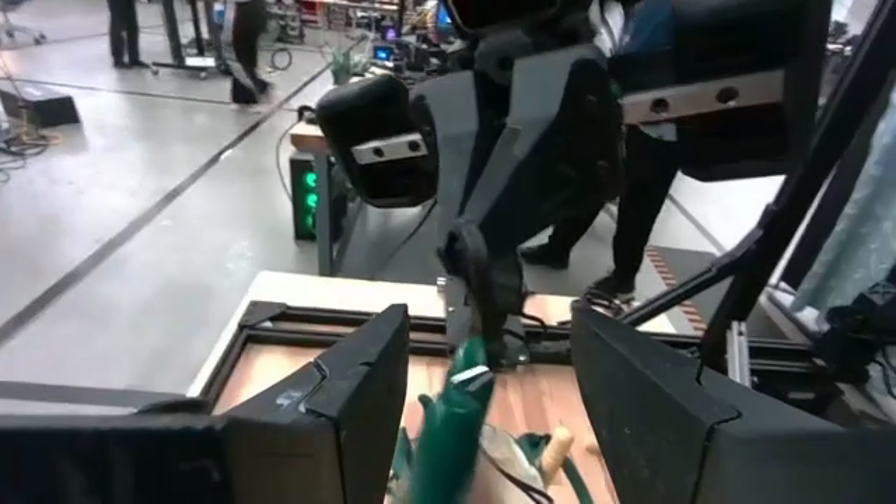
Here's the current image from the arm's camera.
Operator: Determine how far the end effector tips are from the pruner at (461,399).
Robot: Approx. 20 millimeters
